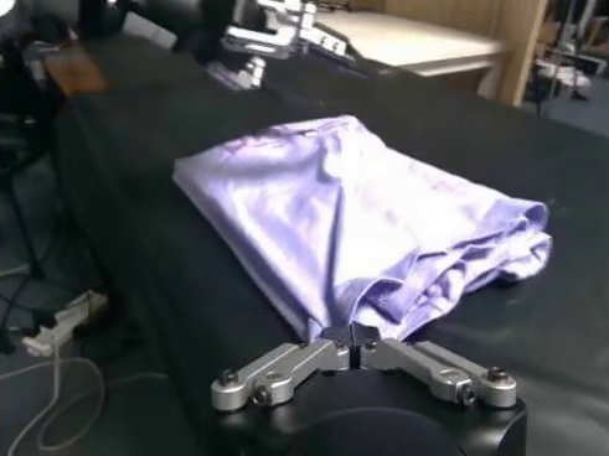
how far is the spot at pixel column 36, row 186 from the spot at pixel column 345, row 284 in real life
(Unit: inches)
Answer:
68.1 inches.
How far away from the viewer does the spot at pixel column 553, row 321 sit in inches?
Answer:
10.3 inches.
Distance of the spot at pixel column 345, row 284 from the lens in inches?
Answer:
9.2 inches.
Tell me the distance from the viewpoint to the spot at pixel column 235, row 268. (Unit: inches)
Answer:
12.0 inches.
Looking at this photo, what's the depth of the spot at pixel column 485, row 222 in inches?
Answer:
11.7 inches.
